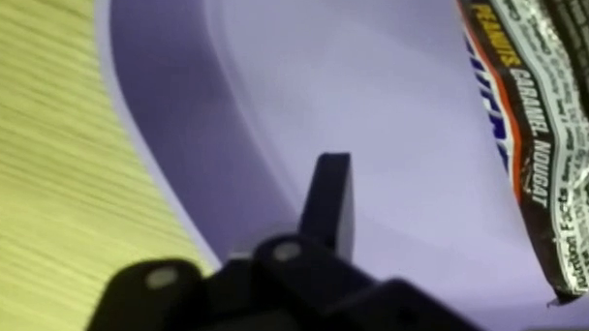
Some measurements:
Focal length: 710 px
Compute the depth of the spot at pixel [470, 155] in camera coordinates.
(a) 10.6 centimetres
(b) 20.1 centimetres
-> b
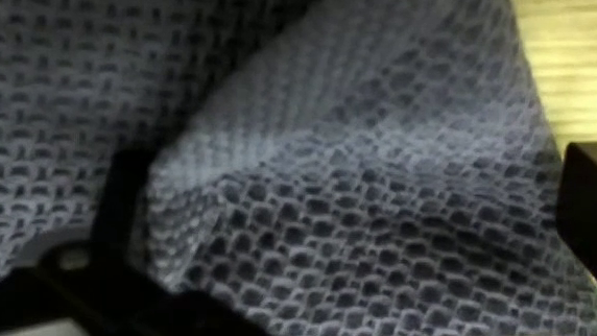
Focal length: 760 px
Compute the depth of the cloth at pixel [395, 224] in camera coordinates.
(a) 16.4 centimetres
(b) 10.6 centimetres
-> a
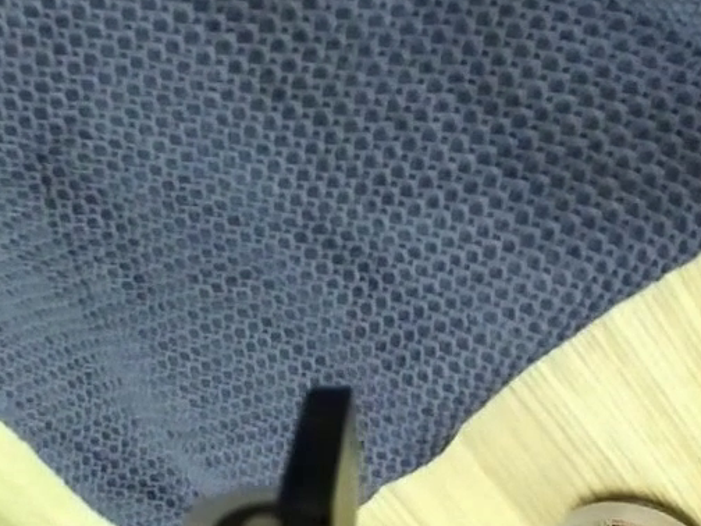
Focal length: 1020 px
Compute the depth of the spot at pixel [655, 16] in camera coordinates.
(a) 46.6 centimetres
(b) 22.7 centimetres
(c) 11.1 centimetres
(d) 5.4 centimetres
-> b
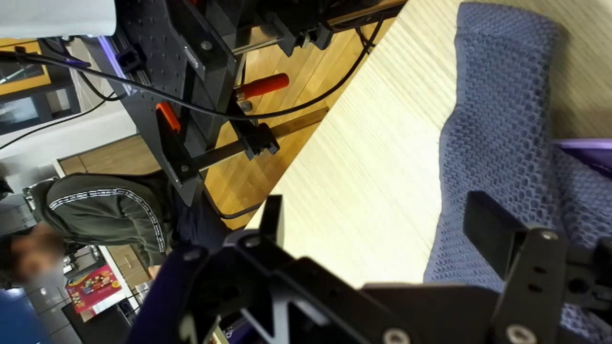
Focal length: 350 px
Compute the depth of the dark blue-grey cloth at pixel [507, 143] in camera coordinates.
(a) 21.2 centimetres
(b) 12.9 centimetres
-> a
